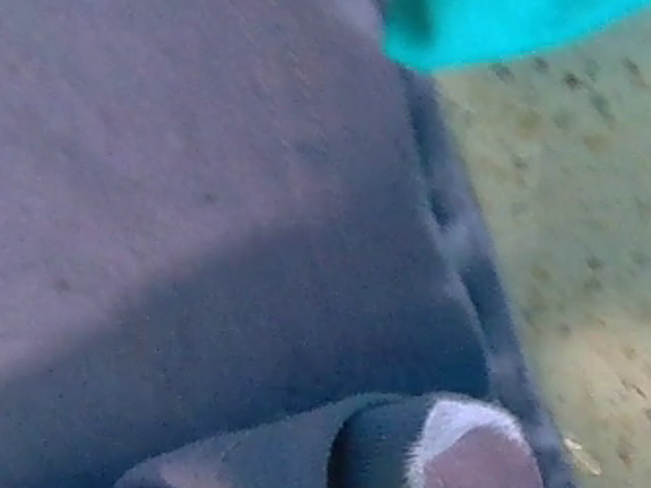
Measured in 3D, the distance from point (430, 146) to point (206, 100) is 4 centimetres.
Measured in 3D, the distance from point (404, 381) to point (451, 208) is 3 centimetres.
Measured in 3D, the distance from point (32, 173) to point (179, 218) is 3 centimetres.
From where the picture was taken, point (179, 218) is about 14 centimetres away.
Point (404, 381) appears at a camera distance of 13 centimetres.
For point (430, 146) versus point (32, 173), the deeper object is point (32, 173).
